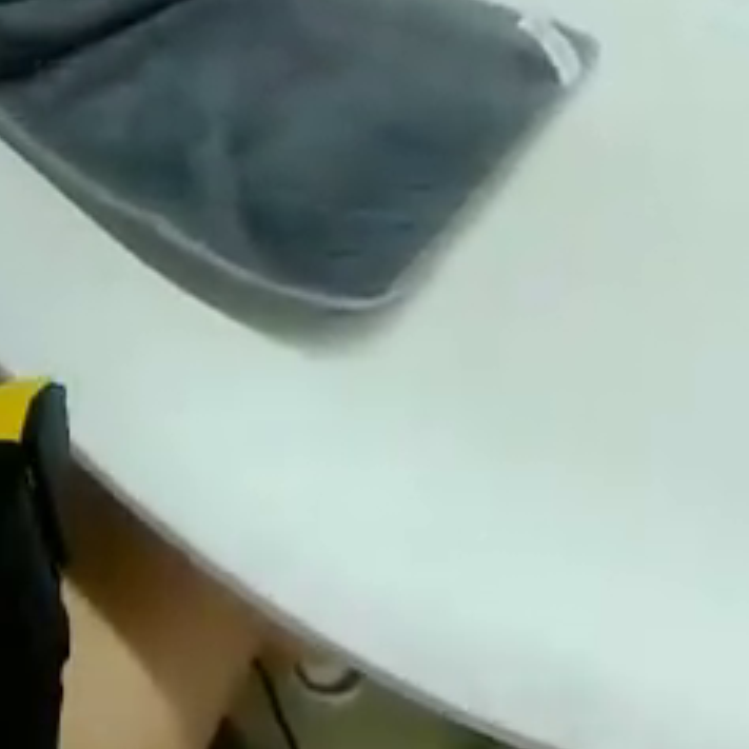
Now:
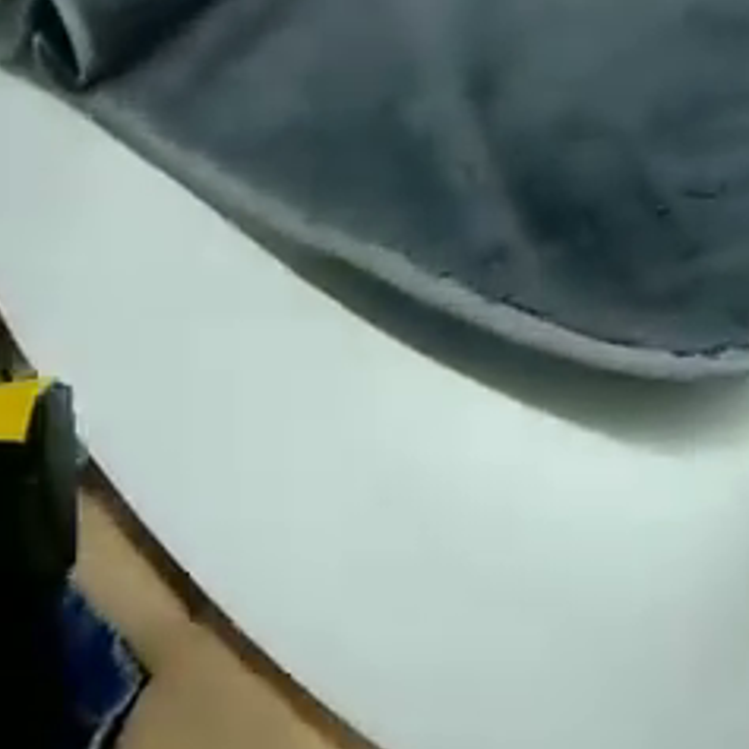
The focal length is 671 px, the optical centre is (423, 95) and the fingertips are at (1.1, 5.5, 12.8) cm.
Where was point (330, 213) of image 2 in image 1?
[129, 196]
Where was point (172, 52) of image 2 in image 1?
[40, 78]
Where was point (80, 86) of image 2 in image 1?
out of view
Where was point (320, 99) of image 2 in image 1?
[137, 133]
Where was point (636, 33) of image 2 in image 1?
[346, 135]
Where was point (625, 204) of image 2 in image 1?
[305, 225]
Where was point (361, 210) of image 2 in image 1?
[149, 198]
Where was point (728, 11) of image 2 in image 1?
[413, 132]
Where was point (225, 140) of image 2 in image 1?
[70, 144]
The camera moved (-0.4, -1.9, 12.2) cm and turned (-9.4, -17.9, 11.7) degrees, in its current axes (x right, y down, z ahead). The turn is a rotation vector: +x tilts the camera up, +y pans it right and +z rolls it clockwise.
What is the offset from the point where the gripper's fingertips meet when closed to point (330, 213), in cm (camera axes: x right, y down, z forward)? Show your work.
Same point in image 1: (129, 196)
Lens distortion: too large to triangulate
Depth by eye ≈ 18.1 cm
Right of the camera = (x - centre x) · depth / focal length = (330 - 423) · 18.1 / 671 = -2.5 cm
Down from the camera = (y - centre y) · depth / focal length = (213 - 95) · 18.1 / 671 = 3.2 cm
From the fingertips = (right, down, depth) - fingertips = (-2.5, 3.2, 18.1) - (1.1, 5.5, 12.8) = (-3.6, -2.3, 5.3) cm
If I closed now, would that point be between the fingertips? no
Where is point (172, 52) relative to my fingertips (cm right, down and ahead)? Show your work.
Same point in image 1: (40, 78)
Lens distortion: too large to triangulate
Depth by eye ≈ 28.2 cm
Right of the camera ≈ -11.1 cm
Down from the camera ≈ -1.9 cm
From the fingertips = (right, down, depth) - fingertips = (-11.1, -1.9, 28.2) - (1.1, 5.5, 12.8) = (-12.2, -7.4, 15.4) cm
If I closed now, would that point be between the fingertips? no
